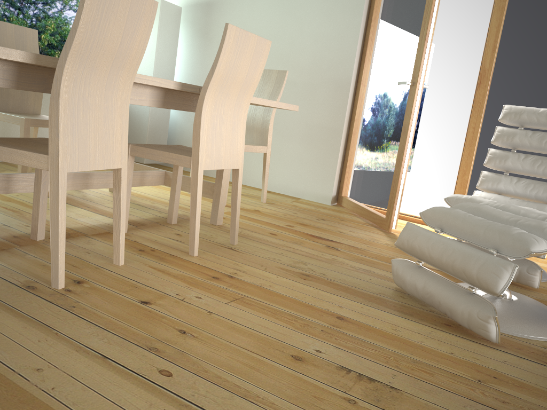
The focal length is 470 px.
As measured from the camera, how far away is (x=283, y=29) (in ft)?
13.5

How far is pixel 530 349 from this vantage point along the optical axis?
1653 mm

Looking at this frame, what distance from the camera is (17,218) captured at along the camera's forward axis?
2.31 meters

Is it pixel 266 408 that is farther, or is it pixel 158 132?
pixel 158 132

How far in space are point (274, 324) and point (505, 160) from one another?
2.15 m

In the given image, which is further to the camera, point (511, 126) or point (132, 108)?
point (132, 108)

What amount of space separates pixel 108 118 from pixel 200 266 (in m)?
0.71

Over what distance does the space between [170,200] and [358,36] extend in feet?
7.03

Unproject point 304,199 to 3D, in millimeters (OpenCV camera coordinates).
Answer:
(272, 75, 4115)

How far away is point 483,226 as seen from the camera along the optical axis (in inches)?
71.1

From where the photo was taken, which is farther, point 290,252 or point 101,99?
point 290,252

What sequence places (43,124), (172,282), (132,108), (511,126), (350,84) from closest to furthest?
(172,282)
(43,124)
(511,126)
(350,84)
(132,108)

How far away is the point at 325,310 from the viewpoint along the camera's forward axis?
5.67 feet

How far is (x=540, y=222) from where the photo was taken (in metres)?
1.79

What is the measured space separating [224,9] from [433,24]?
2.13 m

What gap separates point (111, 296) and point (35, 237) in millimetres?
662

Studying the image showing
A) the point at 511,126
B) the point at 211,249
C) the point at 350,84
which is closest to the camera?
the point at 211,249

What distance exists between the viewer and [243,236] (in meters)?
2.60

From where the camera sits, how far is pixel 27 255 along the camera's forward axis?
1.83 meters

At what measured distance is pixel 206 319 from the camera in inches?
59.7

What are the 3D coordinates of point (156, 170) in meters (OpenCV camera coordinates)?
(-0.73, -0.13, 2.93)

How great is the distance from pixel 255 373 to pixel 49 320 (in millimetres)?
617

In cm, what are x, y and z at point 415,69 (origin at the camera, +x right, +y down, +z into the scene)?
(92, -79, 309)
